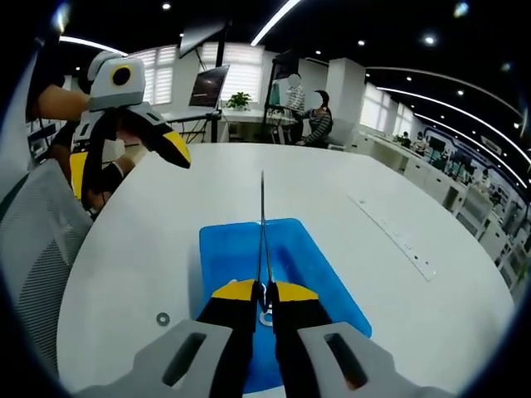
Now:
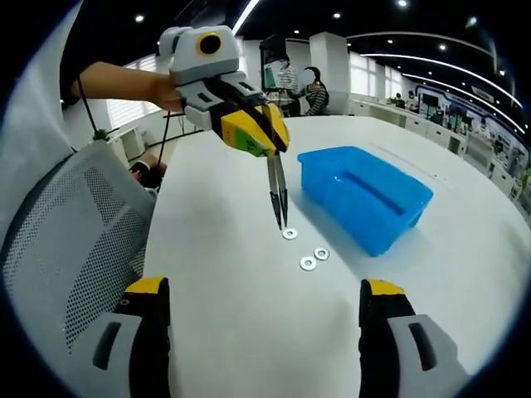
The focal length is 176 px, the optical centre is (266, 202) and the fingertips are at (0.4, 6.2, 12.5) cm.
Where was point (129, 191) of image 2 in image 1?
[71, 211]
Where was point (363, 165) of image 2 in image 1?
[300, 250]
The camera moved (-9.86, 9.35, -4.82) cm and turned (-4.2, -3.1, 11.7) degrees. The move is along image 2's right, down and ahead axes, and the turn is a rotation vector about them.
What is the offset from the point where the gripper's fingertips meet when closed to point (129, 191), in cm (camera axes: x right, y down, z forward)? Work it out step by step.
Match in image 1: (71, 211)
Lens distortion: too large to triangulate
Depth by eye ≈ 22.8 cm
Right of the camera ≈ -23.1 cm
Down from the camera ≈ -1.9 cm
From the fingertips = (right, down, depth) - fingertips = (-23.1, -1.9, 22.8) - (0.4, 6.2, 12.5) = (-23.5, -8.1, 10.3) cm
Would the fingertips close on that exact spot? no
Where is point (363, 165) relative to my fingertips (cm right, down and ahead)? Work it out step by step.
Match in image 1: (300, 250)
Lens distortion: too large to triangulate
Depth by eye ≈ 25.5 cm
Right of the camera ≈ 16.2 cm
Down from the camera ≈ -6.2 cm
From the fingertips = (right, down, depth) - fingertips = (16.2, -6.2, 25.5) - (0.4, 6.2, 12.5) = (15.8, -12.4, 13.0) cm
Would the fingertips close on that exact spot? no
